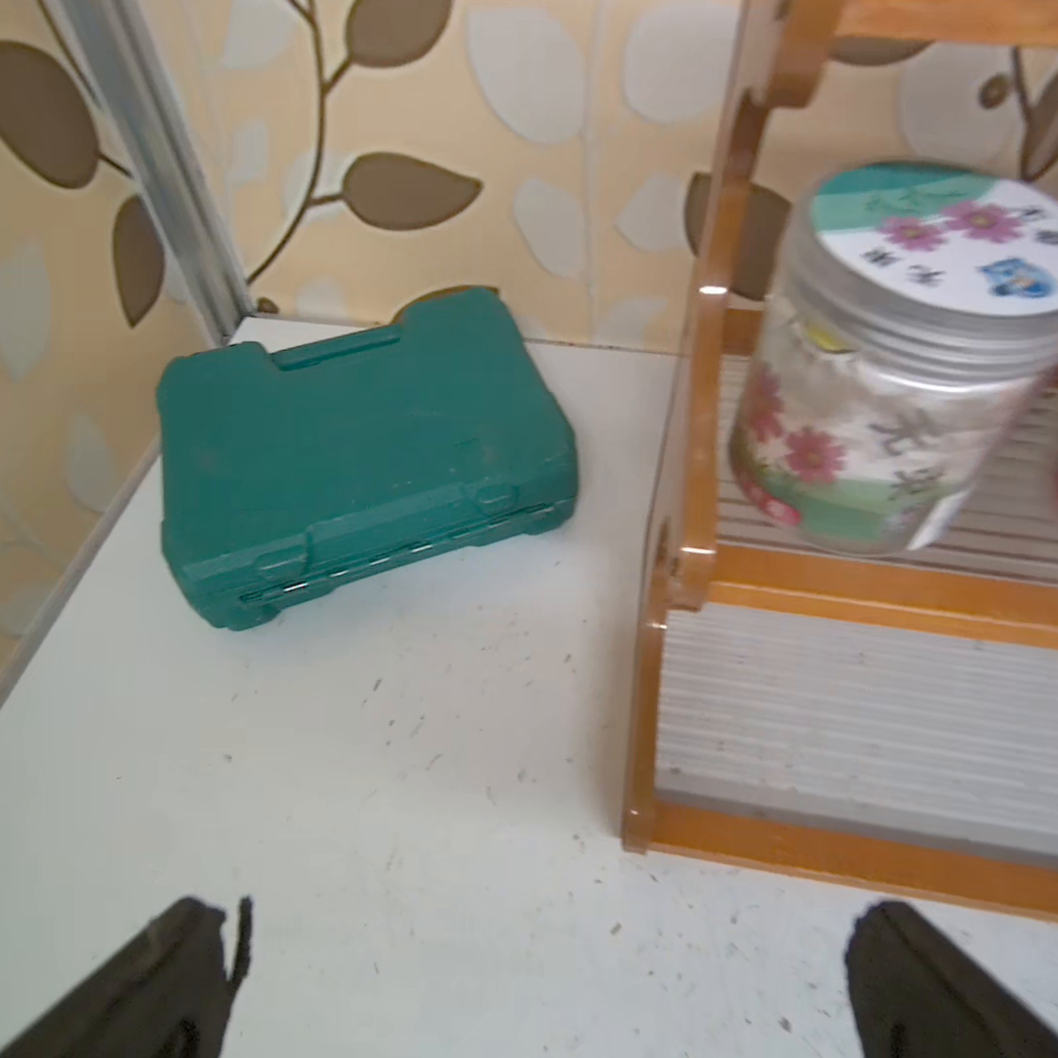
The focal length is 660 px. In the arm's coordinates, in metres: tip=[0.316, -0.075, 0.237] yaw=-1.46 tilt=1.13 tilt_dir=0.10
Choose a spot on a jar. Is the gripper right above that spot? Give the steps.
Jar: pixel (933, 296)
Going straight down, the gripper lands at: (529, 1051)
Gap right in the image ~ 0.097 m
Gap up in the image ~ 0.130 m
Image right, in the arm's axes = (cos(yaw), sin(yaw)) = (cos(-1.46), sin(-1.46)) = (0.111, -0.994)
Image up, in the arm's axes = (-sin(yaw), cos(yaw)) = (0.994, 0.111)
Move = gap right * image right + gap up * image up = 0.097 * (0.111, -0.994) + 0.130 * (0.994, 0.111) = (0.140, -0.082) m
Target = tip + move = (0.316, -0.075) + (0.140, -0.082) = (0.456, -0.157) m
Length of the move = sqrt(0.140**2 + (-0.082)**2) = 0.162 m
Lined up (within 0.02 m)? 0.162 >= 0.02, so no
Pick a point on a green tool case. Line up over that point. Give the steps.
Green tool case: pixel (384, 447)
Going straight down, the gripper lands at: (529, 1051)
Gap right in the image ~ -0.089 m
Gap up in the image ~ 0.275 m
Image right, in the arm's axes = (cos(yaw), sin(yaw)) = (cos(-1.46), sin(-1.46)) = (0.111, -0.994)
Image up, in the arm's axes = (-sin(yaw), cos(yaw)) = (0.994, 0.111)
Move = gap right * image right + gap up * image up = -0.089 * (0.111, -0.994) + 0.275 * (0.994, 0.111) = (0.263, 0.119) m
Target = tip + move = (0.316, -0.075) + (0.263, 0.119) = (0.579, 0.044) m
Length of the move = sqrt(0.263**2 + 0.119**2) = 0.289 m
Lined up already (within 0.02 m)? 0.289 >= 0.02, so no
